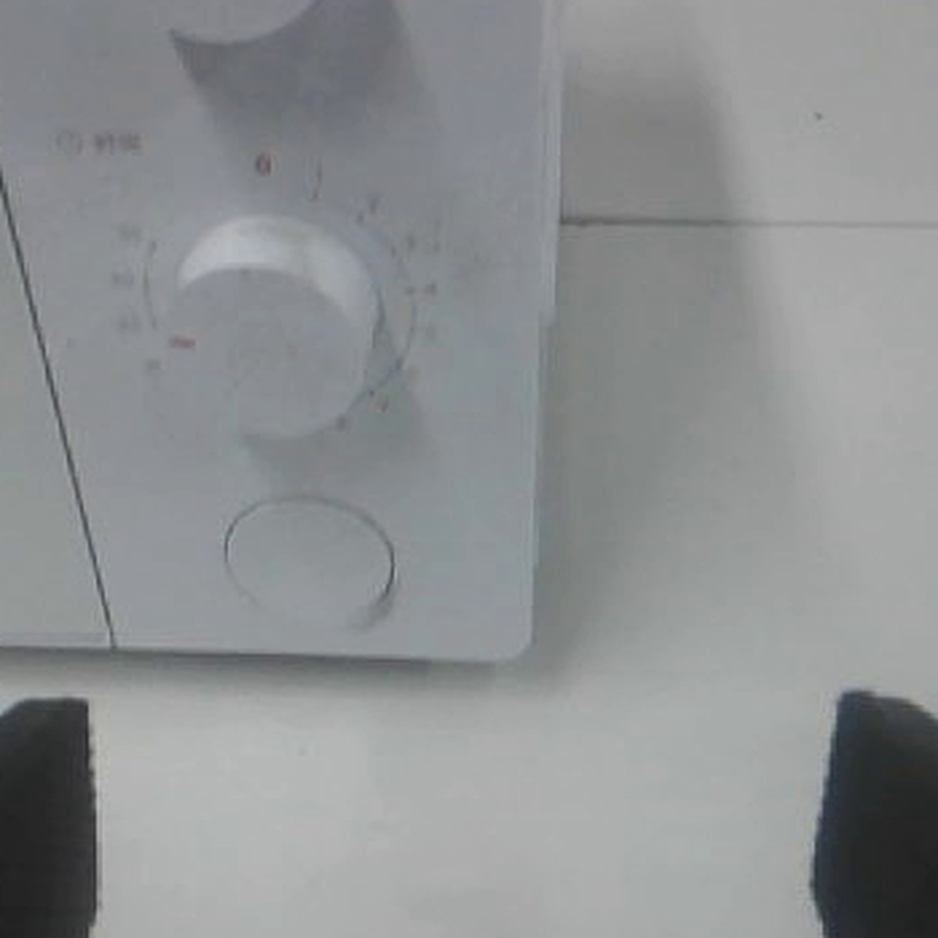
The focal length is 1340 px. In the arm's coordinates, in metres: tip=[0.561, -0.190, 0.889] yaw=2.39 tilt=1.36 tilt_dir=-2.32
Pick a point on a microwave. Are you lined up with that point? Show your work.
Microwave: at (81, 215)
Where the gripper would land, going straight down: below the image
Offset right in the image ≈ -0.063 m
Offset up in the image ≈ 0.133 m
Image right, in the arm's axes = (cos(yaw), sin(yaw)) = (cos(2.39), sin(2.39)) = (-0.731, 0.683)
Image up, in the arm's axes = (-sin(yaw), cos(yaw)) = (-0.683, -0.731)
Move = offset right · image right + offset up · image up = -0.063 · (-0.731, 0.683) + 0.133 · (-0.683, -0.731) = (-0.045, -0.140) m
Target = tip + move = (0.561, -0.190) + (-0.045, -0.140) = (0.516, -0.330) m
Distance to move = √((-0.045)² + (-0.140)²) = 0.147 m
Lined up (within 0.02 m)? 0.147 ≥ 0.02, so no
